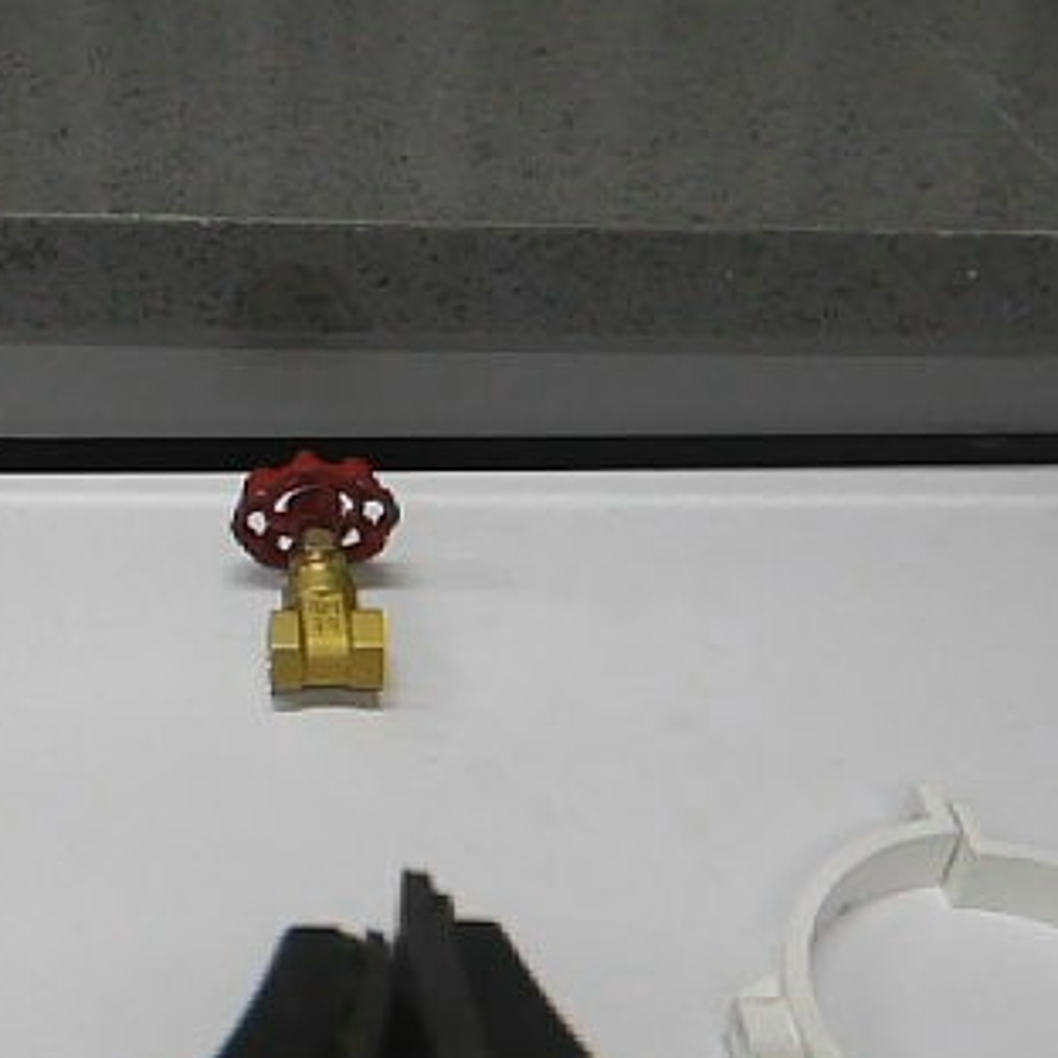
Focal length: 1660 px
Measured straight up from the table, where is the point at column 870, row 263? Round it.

Its height is 9 centimetres.

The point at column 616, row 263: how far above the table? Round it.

Its height is 9 centimetres.

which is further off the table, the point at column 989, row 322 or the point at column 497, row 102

It's the point at column 497, row 102.

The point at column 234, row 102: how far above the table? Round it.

It's 10 centimetres up.

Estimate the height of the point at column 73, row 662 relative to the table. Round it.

It's 0 centimetres up.

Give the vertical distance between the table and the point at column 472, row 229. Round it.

It's 10 centimetres up.

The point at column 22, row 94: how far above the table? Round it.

It's 10 centimetres up.

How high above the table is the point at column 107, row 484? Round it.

It's 0 centimetres up.

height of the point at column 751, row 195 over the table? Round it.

Its height is 10 centimetres.

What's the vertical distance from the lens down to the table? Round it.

The camera is at 33 centimetres.

